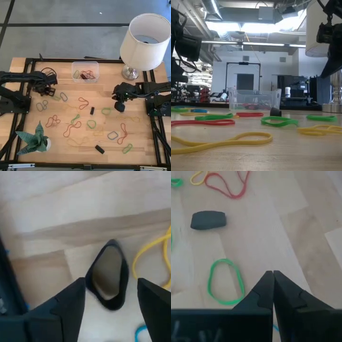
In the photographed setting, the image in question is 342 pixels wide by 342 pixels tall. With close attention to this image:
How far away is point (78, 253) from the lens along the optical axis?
12.9cm

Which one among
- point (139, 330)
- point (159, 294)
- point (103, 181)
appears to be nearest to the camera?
point (159, 294)

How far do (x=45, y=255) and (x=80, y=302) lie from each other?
0.214 ft

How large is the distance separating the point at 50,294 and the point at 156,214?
114mm

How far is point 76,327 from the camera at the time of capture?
0.266ft

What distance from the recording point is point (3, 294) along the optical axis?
0.13 meters

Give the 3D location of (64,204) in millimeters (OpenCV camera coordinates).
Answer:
(-16, -40, 121)

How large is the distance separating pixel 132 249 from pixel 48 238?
0.07 metres

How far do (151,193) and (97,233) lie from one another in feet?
0.15

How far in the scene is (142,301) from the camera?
0.301 ft

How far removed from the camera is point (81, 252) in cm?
12.8

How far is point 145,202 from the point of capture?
0.11 meters

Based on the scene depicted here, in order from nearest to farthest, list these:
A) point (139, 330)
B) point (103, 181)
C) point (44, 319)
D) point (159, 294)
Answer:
point (44, 319) < point (159, 294) < point (103, 181) < point (139, 330)

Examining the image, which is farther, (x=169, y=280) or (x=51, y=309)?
(x=169, y=280)

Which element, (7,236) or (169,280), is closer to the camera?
(169,280)

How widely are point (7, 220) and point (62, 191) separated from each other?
0.06 m

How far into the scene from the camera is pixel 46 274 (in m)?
0.14

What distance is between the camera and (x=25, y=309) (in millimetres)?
150

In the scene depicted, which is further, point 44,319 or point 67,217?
point 67,217

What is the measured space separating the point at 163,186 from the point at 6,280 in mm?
146

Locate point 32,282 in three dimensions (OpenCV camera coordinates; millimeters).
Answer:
(-50, 25, 148)

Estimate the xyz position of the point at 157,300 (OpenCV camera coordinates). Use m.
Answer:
(0.036, 0.022, 0.074)

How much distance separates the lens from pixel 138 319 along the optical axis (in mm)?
133
